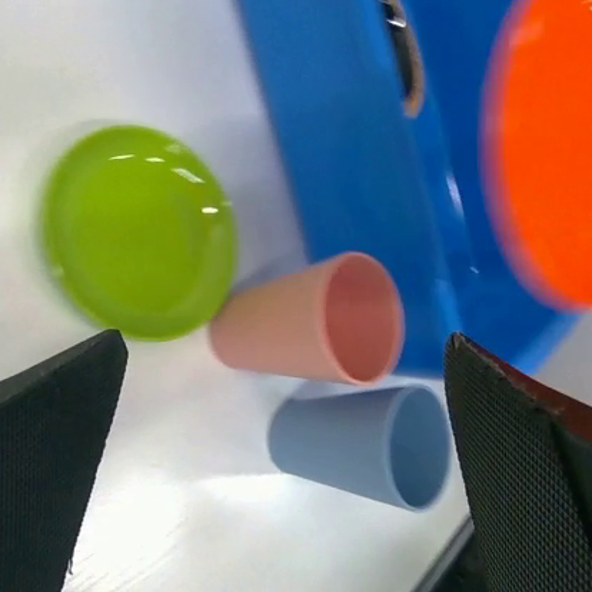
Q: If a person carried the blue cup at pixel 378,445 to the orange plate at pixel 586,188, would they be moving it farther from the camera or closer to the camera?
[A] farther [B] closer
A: B
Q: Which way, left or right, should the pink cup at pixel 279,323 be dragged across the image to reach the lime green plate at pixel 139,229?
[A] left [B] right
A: A
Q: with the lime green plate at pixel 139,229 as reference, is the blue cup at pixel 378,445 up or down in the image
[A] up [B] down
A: B
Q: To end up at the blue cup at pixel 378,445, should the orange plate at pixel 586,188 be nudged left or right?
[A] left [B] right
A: A
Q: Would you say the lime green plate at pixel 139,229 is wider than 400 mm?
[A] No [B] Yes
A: A
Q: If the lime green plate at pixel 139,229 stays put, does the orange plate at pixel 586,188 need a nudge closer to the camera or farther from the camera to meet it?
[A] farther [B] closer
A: A
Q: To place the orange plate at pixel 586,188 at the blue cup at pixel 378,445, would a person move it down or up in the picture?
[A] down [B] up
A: A
